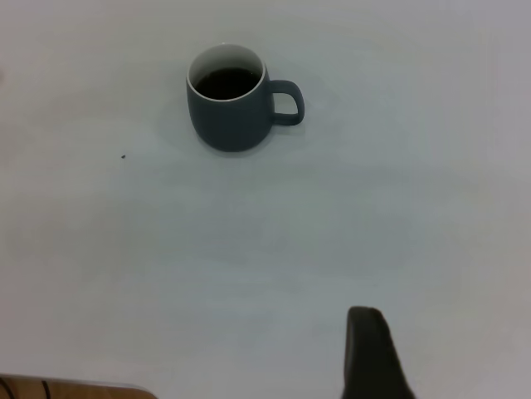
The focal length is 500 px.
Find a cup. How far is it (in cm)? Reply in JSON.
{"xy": [231, 107], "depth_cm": 52.1}
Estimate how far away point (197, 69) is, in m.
0.564
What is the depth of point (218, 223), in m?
0.538
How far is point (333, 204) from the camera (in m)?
0.545
